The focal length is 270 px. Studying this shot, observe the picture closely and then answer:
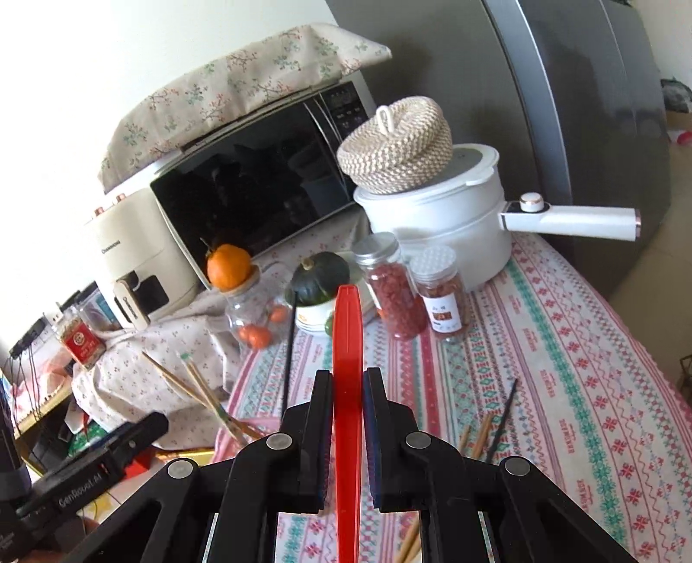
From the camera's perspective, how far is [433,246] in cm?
42.1

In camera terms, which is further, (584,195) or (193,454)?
(193,454)

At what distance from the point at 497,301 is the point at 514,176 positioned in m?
0.30

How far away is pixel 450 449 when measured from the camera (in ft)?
0.24

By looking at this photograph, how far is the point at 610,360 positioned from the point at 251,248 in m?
0.63

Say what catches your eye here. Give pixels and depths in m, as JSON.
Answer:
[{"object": "red utensil", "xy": [348, 341], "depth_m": 0.120}]

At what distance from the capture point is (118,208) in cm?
54.1

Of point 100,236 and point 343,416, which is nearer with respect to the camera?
point 343,416

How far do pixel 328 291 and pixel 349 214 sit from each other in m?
0.27

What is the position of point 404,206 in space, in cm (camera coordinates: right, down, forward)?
(7.5, -11.1, 40.5)

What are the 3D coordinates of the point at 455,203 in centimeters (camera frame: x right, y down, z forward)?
(14.0, -11.4, 38.9)

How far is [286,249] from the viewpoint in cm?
67.7

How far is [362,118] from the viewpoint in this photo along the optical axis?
595mm

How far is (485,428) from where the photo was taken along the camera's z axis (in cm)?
29.0

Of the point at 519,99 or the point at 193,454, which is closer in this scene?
the point at 519,99

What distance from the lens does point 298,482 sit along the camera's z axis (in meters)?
0.07

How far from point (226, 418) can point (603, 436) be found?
0.38m

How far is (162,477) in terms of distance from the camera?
0.06m
